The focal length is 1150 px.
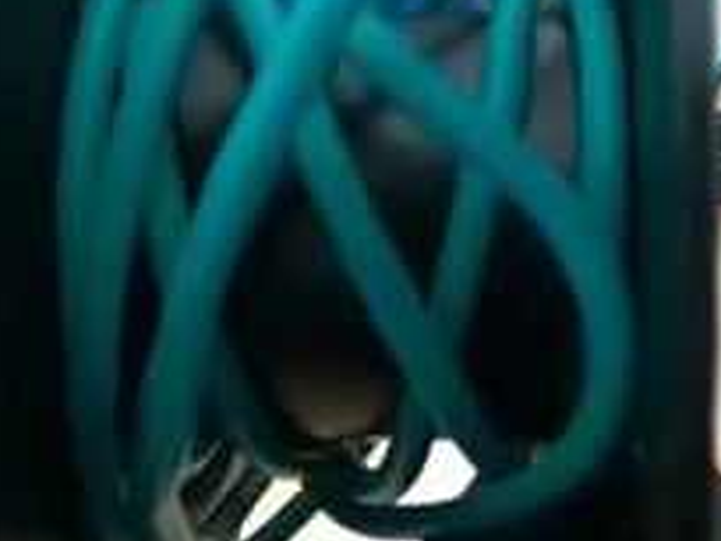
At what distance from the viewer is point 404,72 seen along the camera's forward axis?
0.241 ft

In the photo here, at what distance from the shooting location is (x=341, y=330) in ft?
0.287

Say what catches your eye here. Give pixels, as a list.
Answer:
- black spool [662,182]

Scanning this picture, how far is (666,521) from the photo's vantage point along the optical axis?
0.064 metres

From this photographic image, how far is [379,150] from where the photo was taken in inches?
3.33

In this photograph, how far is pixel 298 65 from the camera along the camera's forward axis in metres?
0.070
